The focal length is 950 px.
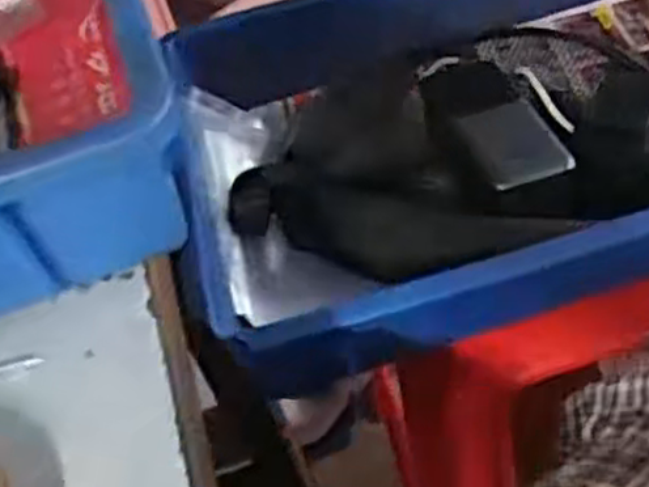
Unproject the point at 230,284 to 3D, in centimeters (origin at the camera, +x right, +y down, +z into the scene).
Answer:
(-5.1, 2.4, 56.9)

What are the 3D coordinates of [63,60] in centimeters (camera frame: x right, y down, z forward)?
(-12.6, -9.1, 50.7)

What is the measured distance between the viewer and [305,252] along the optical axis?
60.5 cm

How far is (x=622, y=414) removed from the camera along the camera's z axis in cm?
27.7

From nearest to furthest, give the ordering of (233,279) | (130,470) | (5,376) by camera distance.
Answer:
(130,470) → (5,376) → (233,279)

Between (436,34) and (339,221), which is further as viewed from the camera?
(436,34)

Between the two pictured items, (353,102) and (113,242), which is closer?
(113,242)

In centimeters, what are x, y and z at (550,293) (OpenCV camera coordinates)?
(12.6, 2.8, 51.7)

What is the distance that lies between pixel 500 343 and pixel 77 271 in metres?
0.265

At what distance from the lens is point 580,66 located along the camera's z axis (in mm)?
673

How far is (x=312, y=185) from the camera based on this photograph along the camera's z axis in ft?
2.017

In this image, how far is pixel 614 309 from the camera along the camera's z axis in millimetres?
559

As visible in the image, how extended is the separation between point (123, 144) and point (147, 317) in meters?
0.071

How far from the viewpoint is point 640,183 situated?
55.8cm

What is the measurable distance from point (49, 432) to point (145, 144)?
108mm

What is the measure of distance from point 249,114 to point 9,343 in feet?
1.149

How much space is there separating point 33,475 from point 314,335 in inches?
6.98

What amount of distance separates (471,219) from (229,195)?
168mm

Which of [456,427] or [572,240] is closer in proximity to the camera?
[572,240]

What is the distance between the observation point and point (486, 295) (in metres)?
0.500

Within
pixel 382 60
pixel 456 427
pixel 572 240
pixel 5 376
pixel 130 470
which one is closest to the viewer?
pixel 130 470

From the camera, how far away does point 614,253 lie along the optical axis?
490 mm

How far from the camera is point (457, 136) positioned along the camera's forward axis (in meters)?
0.601
